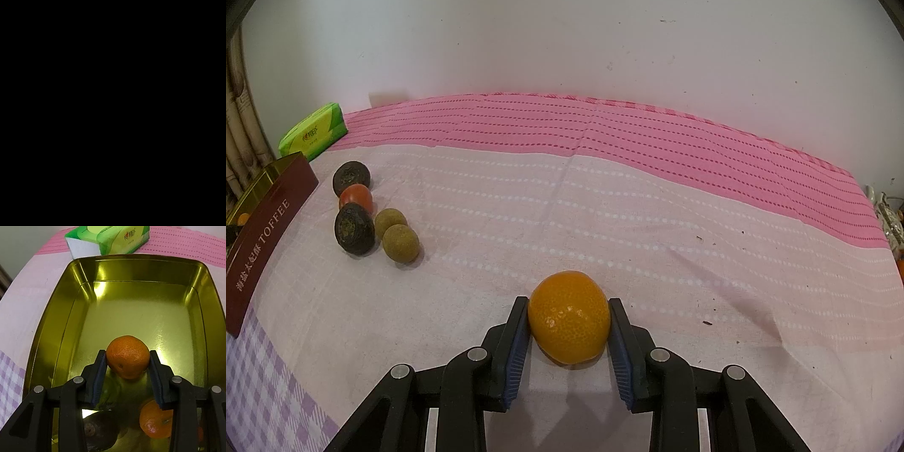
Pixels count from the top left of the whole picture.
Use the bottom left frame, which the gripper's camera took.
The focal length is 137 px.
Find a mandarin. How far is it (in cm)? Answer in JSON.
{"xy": [127, 357], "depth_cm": 10.1}
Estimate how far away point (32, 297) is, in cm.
20.6
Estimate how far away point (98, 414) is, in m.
0.107
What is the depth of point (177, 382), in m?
0.073
